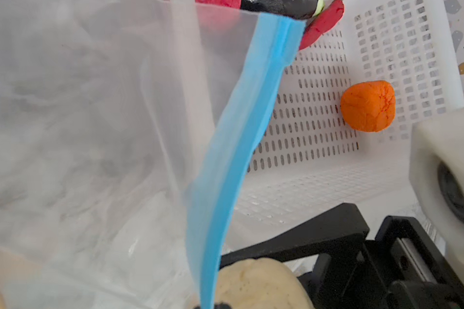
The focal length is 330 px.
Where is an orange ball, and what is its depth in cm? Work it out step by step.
Position in the image: (368, 101)
Edges: (368, 82), (368, 131)
Size in pixels = 131 - 82 = 49 px
Real size ~ 5.5 cm
Distance = focal length * real size / size in pixels = 330 * 5.5 / 49 = 37.0 cm
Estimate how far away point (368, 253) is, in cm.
15.6
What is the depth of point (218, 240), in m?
0.08
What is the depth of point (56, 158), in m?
0.25
